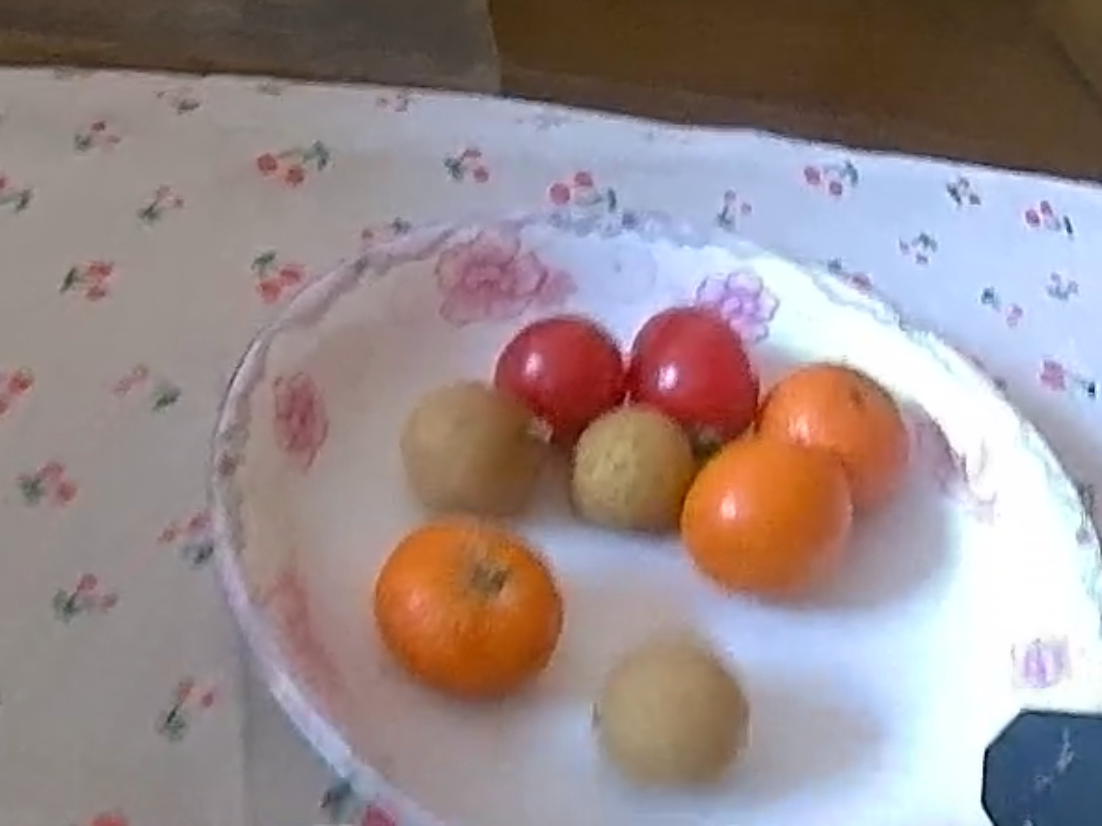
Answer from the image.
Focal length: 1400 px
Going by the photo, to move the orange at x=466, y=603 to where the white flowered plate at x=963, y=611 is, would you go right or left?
right
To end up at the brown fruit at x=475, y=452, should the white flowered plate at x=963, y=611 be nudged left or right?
left
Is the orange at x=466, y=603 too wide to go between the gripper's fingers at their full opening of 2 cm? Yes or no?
Yes.
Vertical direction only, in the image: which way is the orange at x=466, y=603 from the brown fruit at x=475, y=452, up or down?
down
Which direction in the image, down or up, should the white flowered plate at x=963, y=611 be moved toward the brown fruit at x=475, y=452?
up
